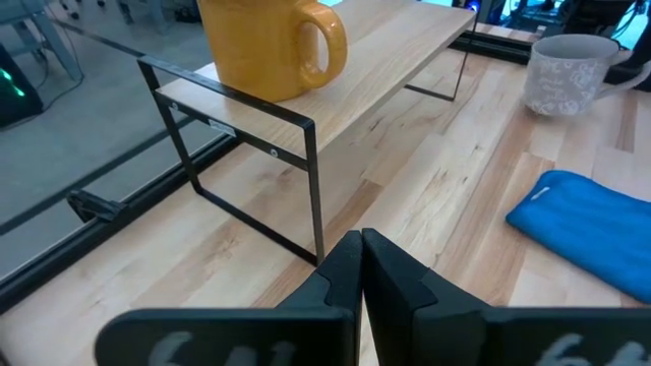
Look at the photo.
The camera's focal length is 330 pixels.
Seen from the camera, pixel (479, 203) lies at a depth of 16 in.
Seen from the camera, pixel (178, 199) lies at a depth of 17 in.
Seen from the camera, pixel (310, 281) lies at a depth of 3 in.
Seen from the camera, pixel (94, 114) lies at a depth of 84 in.
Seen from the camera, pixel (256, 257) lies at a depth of 14 in.
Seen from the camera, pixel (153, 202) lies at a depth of 16 in.
